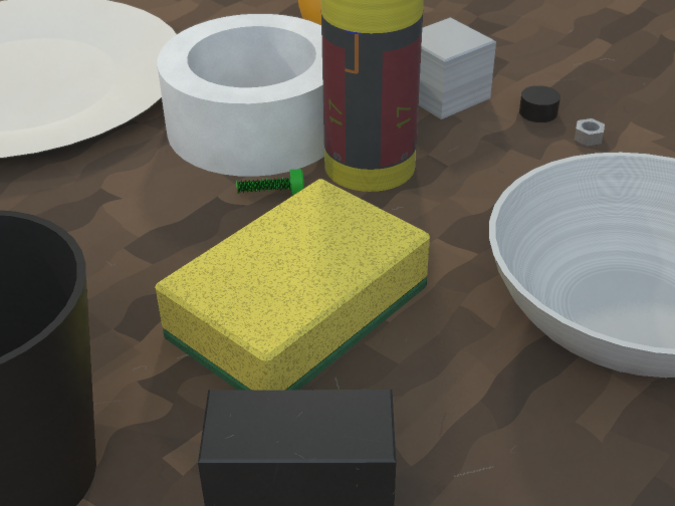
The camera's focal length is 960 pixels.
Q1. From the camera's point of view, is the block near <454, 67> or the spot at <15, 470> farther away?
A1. the block near <454, 67>

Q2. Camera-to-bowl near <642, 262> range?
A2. I'd say 48.4 centimeters.

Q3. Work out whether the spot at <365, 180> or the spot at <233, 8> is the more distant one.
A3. The spot at <233, 8> is the farther one.

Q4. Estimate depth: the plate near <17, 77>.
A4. Depth: 63.9 centimeters.

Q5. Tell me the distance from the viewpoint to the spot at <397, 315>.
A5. The depth is 46.3 centimeters.

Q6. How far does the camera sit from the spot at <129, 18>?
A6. I'd say 68.5 centimeters.

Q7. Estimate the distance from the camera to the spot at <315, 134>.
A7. About 55.4 centimeters.

